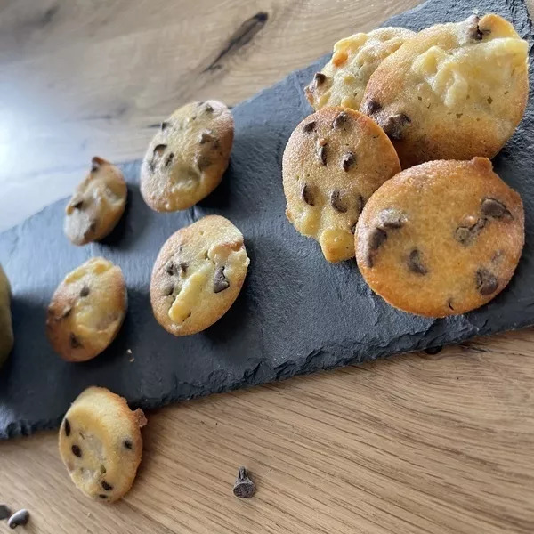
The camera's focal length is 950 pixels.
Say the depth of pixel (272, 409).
35.9 centimetres

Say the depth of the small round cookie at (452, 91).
31.7 centimetres

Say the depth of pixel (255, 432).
35.8 centimetres

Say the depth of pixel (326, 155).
33.7 centimetres

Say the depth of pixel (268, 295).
36.9 centimetres

